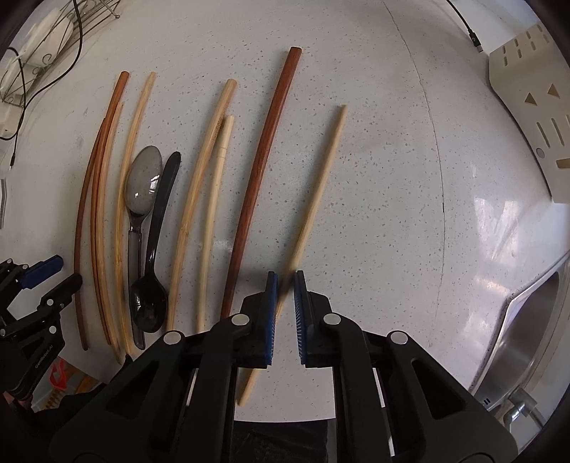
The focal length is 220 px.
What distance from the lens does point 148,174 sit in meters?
0.12

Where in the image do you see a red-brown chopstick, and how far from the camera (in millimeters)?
[264, 160], 120 millimeters

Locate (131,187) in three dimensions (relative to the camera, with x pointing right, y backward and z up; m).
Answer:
(-0.102, -0.122, 0.026)

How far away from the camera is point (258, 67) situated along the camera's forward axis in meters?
0.12

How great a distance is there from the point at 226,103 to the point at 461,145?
0.562ft

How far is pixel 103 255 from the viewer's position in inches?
5.13

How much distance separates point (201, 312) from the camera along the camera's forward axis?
130mm

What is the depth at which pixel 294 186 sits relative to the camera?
0.406ft

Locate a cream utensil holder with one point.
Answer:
[527,114]

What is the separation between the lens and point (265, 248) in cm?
12.7

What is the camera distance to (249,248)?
0.418 ft

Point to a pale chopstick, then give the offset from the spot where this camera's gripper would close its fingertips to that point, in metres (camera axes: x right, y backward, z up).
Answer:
(321, 182), offset (0.020, 0.007, 0.061)

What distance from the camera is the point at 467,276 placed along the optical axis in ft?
0.42

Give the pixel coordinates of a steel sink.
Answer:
[534, 328]

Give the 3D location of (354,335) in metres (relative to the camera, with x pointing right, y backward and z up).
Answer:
(0.025, -0.068, -0.039)

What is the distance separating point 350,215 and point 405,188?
0.04 m

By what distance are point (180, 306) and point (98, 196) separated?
0.346ft

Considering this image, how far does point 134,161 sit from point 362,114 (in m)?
0.15
